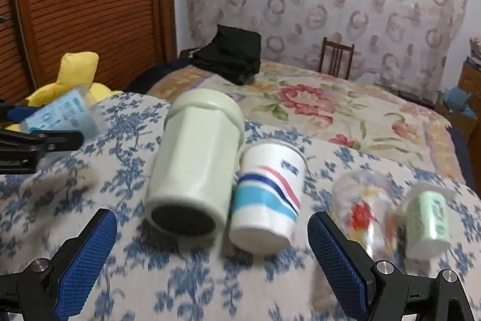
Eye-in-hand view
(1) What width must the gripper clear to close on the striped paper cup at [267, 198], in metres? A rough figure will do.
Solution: About 0.06 m, judging by the image.
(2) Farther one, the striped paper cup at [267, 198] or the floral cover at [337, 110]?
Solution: The floral cover, it's more distant.
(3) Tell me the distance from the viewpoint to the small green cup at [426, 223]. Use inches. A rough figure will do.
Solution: Somewhere near 7 in.
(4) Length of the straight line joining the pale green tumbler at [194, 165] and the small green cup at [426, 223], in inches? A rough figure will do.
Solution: ~9 in
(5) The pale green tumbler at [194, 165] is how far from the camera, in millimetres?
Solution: Somewhere near 204 mm.
